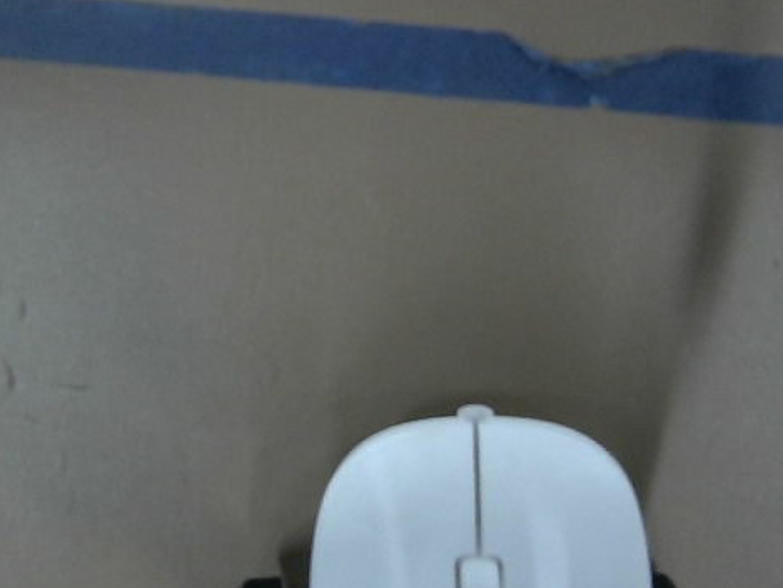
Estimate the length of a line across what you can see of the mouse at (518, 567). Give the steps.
Physical size ≈ 5.4 cm
Edge pixels: (311, 567), (650, 567)
Size in pixels = 650 − 311 = 339 px
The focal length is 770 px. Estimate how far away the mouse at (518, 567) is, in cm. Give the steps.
Distance = focal length × physical size / size in pixels = 770 × 5.4 / 339 = 12.3 cm
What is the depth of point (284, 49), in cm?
11.9
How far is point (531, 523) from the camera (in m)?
0.12
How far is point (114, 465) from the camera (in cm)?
14.5
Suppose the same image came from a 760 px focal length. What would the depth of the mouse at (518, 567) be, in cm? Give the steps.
Distance = focal length × physical size / size in pixels = 760 × 5.4 / 339 = 12.1 cm
